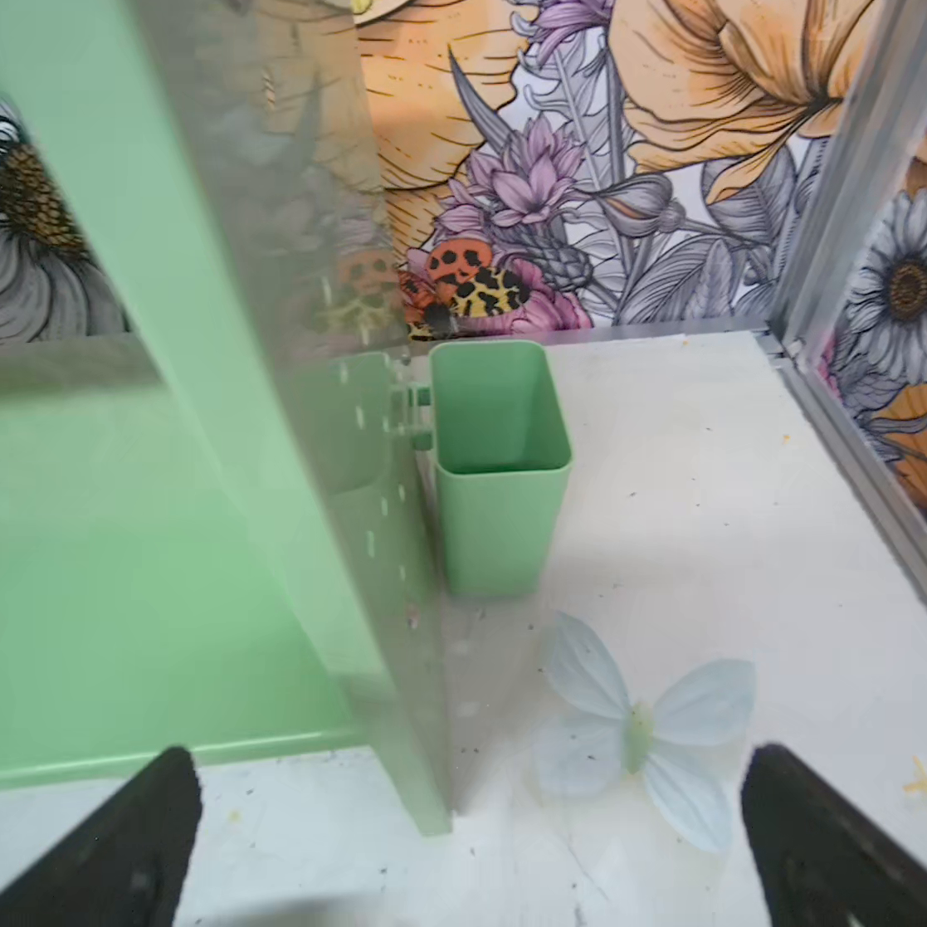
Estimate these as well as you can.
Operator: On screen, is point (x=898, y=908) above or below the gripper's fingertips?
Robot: below
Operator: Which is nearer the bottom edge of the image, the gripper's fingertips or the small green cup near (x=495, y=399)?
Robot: the gripper's fingertips
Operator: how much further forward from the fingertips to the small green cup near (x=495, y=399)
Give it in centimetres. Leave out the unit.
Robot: 23.2
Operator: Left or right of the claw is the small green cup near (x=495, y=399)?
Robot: right
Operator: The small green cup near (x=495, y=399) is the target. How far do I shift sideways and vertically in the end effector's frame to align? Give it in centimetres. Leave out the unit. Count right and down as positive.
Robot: [1.7, 2.7]
